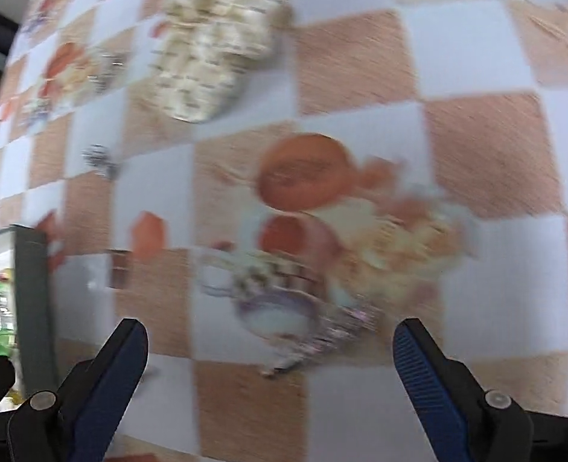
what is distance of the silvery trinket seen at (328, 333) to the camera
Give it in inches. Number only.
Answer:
6.8
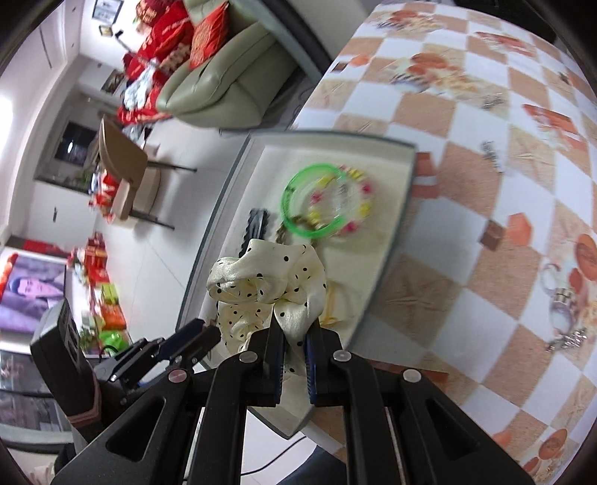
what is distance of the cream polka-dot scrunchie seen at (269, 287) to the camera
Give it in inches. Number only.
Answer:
4.4
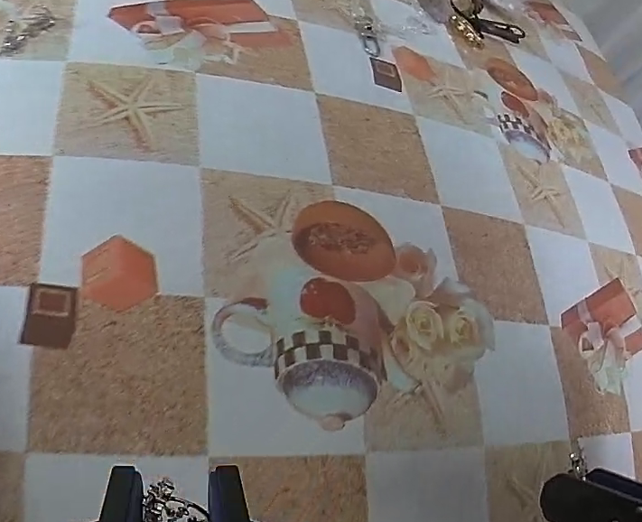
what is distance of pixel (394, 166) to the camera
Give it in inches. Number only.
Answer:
11.9
